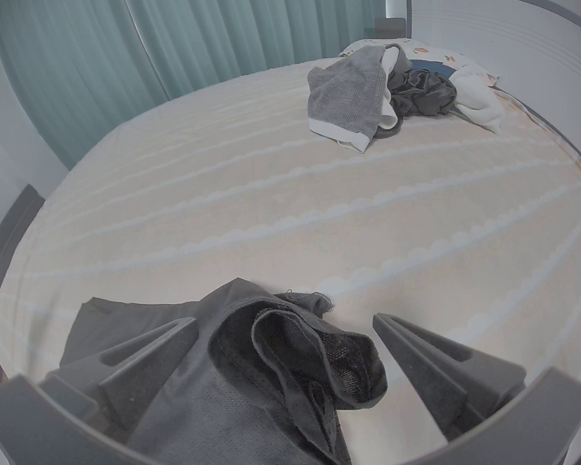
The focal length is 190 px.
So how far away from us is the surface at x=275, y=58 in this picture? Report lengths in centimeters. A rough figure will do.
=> 105 centimeters.
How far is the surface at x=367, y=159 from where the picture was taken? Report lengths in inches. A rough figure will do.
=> 10 inches.
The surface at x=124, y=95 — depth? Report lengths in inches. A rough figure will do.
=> 39 inches.
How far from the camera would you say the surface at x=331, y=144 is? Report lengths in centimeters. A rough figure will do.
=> 28 centimeters.
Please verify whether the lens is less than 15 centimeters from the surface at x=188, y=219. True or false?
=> False.
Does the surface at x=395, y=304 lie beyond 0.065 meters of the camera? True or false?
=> True.
